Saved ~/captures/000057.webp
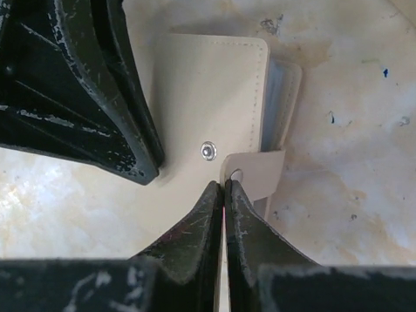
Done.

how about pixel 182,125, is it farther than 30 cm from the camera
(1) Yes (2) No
2
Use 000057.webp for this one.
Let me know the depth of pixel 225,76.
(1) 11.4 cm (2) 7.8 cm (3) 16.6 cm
3
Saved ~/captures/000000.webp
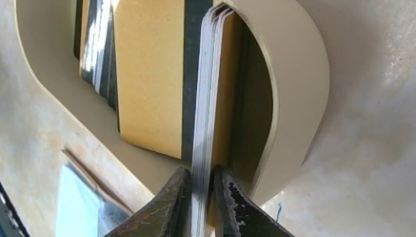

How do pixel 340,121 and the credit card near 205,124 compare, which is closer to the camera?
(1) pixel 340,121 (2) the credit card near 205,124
2
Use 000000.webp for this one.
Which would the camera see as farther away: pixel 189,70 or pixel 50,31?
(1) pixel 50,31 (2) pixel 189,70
1
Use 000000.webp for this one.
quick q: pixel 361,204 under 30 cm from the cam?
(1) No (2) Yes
2
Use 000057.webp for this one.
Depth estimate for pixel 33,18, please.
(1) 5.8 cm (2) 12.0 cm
2
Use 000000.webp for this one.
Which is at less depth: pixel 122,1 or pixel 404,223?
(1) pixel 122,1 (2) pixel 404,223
2
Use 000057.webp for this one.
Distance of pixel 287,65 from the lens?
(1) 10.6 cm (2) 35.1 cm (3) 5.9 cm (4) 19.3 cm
4
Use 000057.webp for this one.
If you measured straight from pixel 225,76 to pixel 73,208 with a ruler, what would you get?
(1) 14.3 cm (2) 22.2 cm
1
